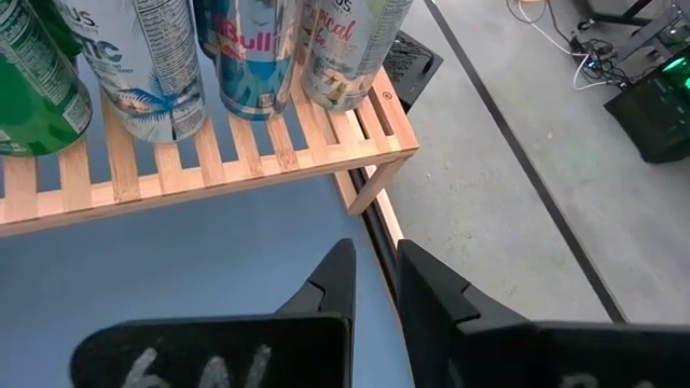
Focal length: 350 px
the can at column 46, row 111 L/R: Left.
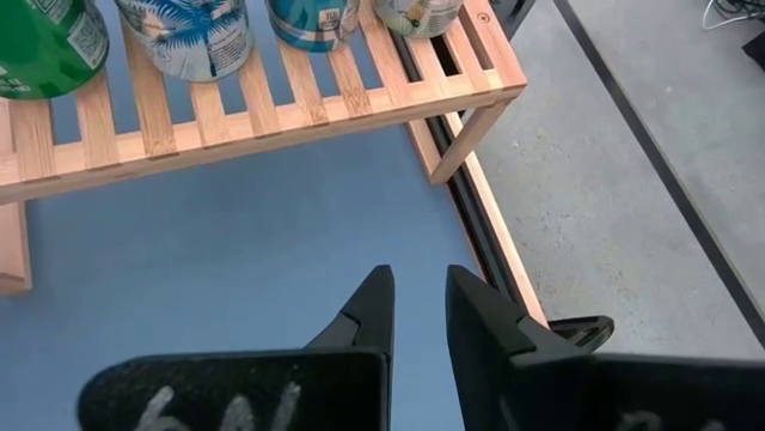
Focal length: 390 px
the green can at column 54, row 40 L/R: Left.
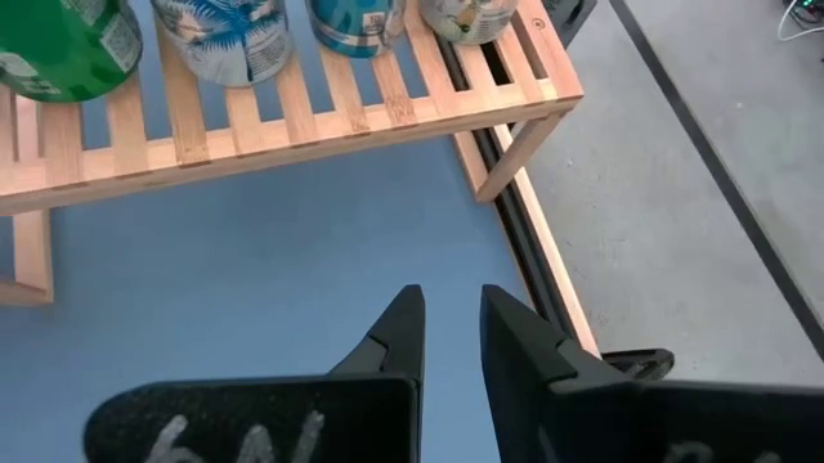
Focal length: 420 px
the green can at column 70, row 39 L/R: Left.
